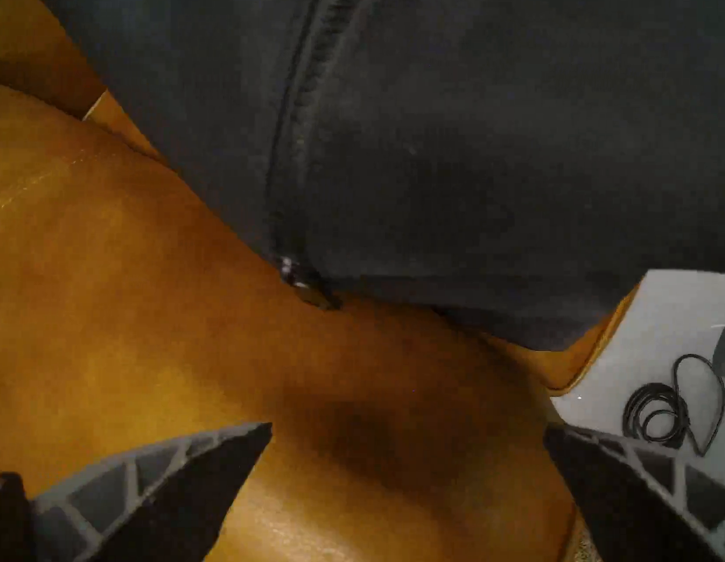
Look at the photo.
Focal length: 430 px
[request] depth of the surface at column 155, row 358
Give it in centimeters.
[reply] 18.7 cm
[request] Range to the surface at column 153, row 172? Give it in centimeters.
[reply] 26.6 cm
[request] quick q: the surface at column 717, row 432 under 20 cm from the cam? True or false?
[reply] false
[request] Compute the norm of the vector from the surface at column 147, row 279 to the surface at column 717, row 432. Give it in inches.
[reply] 32.7 in
